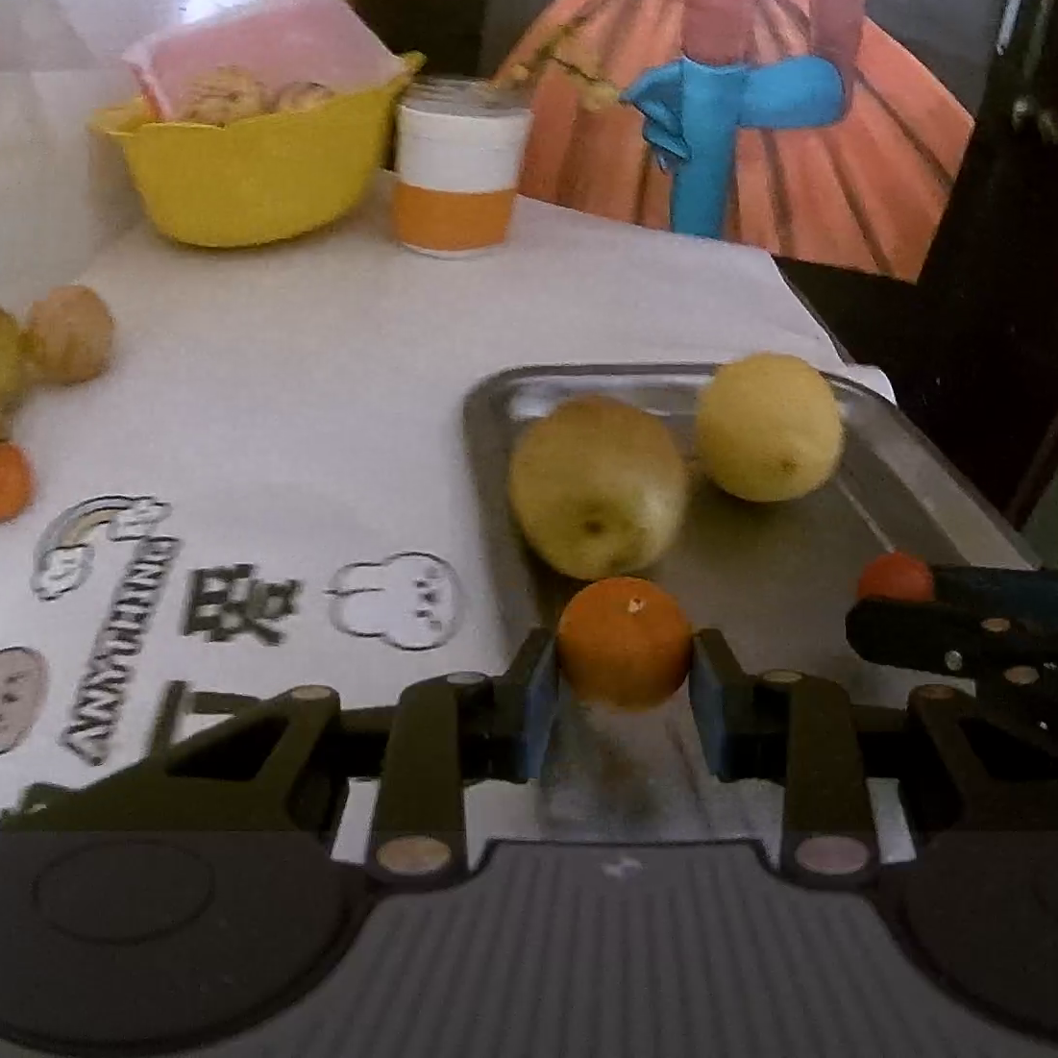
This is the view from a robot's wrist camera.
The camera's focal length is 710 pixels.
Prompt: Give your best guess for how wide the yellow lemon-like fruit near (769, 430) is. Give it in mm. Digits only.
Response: 56

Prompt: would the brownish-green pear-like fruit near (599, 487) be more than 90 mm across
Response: no

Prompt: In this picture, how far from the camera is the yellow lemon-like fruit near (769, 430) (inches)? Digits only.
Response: 9.7

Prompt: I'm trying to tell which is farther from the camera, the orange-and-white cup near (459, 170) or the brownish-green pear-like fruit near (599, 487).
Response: orange-and-white cup

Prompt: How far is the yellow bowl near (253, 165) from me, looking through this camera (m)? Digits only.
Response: 0.330

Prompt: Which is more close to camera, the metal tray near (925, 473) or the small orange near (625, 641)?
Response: small orange

